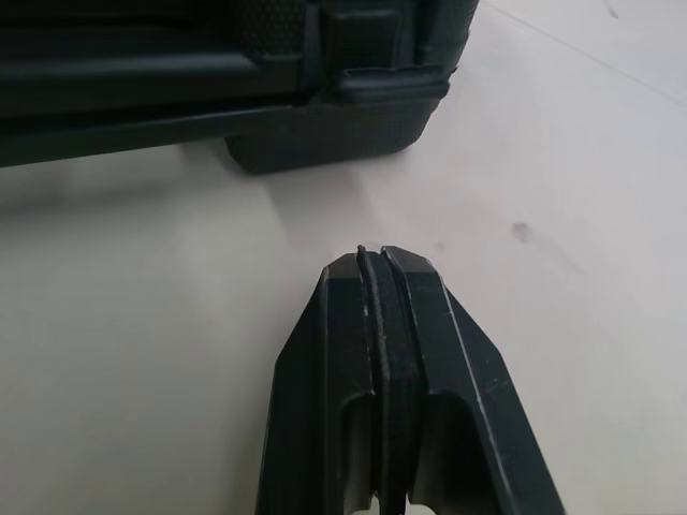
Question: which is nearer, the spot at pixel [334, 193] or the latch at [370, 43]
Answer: The latch at [370, 43].

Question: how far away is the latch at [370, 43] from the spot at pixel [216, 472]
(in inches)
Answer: About 3.8 in.

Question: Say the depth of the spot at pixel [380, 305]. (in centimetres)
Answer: About 6.7 cm.

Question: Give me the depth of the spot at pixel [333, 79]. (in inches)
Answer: About 3.8 in.

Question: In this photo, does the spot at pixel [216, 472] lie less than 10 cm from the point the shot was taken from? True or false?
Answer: True.

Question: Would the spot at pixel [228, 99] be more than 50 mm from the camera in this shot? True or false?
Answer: True.

